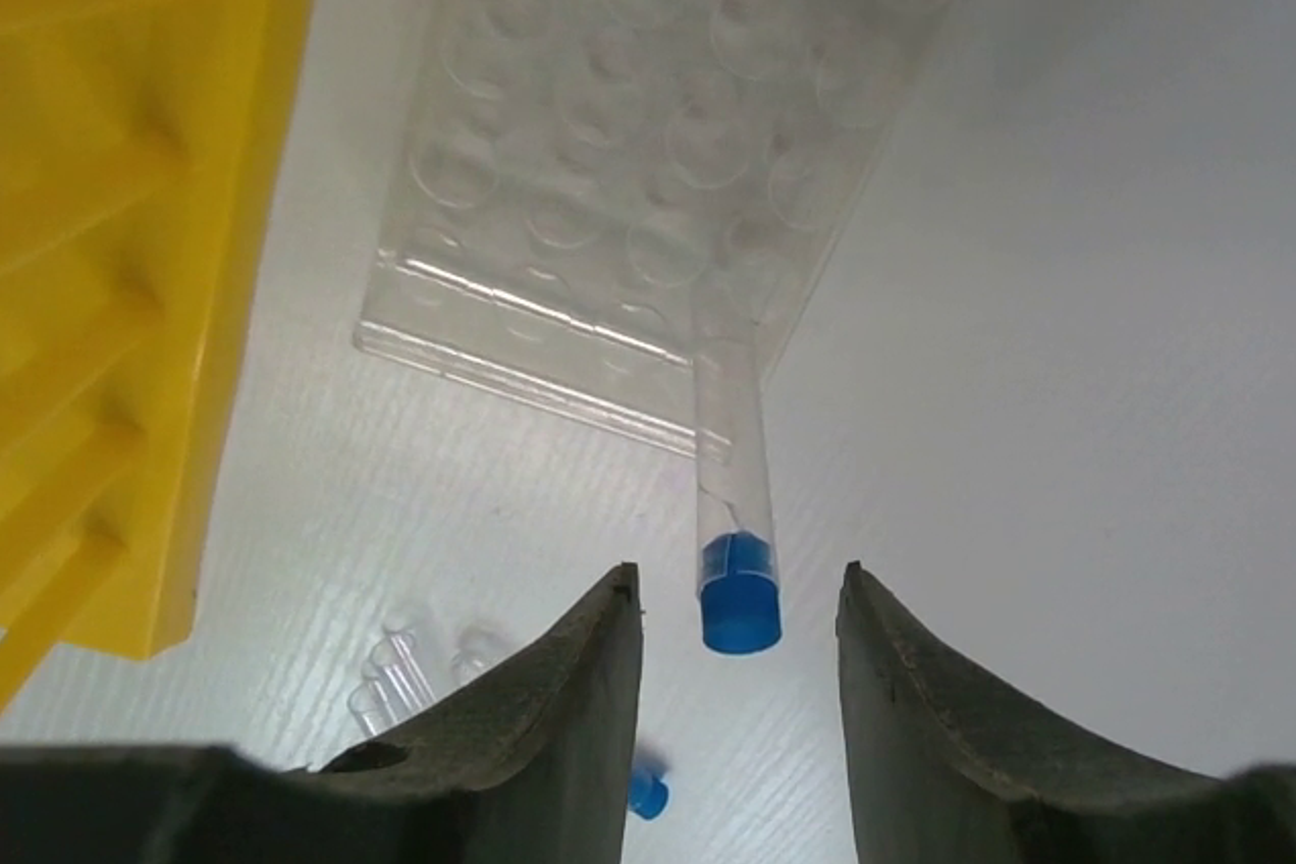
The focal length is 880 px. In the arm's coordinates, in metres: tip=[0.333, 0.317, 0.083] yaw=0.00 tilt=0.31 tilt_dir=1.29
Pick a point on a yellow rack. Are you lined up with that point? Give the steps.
Yellow rack: pixel (64, 298)
Going straight down, the gripper lands at: (739, 580)
Error right in the picture: about -0.126 m
Error up in the picture: about 0.032 m
Picture right, in the arm's axes = (cos(yaw), sin(yaw)) = (cos(0.00), sin(0.00)) = (1.000, 0.000)
Picture up, in the arm's axes = (-sin(yaw), cos(yaw)) = (0.000, 1.000)
Move = error right * picture right + error up * picture up = -0.126 * (1.000, 0.000) + 0.032 * (0.000, 1.000) = (-0.126, 0.032) m
Target = tip + move = (0.333, 0.317) + (-0.126, 0.032) = (0.207, 0.349) m
Distance to move = sqrt((-0.126)^2 + 0.032^2) = 0.130 m
Lined up (within 0.02 m)? 0.130 >= 0.02, so no
